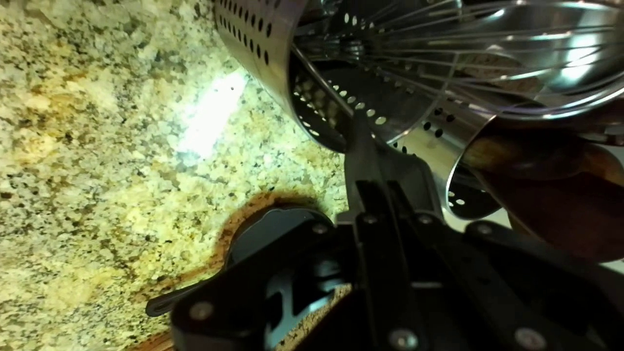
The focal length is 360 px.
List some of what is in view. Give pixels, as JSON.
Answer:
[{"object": "spatula", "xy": [397, 167]}]

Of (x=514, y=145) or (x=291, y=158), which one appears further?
(x=291, y=158)

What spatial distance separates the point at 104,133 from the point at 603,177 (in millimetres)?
398

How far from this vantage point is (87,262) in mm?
395

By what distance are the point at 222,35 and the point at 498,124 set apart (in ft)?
0.80

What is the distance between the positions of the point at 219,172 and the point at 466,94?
26.8cm

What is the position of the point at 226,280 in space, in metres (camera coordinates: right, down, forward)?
(-0.023, 0.028, 0.095)

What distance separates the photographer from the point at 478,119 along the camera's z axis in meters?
0.29

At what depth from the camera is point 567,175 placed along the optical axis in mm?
233

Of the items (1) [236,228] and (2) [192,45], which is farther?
(1) [236,228]

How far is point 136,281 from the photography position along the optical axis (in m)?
0.44

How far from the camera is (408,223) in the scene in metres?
0.13

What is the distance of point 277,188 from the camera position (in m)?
0.46

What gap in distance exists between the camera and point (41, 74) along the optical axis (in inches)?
11.46

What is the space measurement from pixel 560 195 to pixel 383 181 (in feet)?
0.46

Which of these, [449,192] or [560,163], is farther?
[449,192]

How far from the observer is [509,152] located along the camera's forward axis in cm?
25.2

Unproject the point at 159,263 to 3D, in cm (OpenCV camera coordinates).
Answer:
(-18.9, 10.6, 43.7)
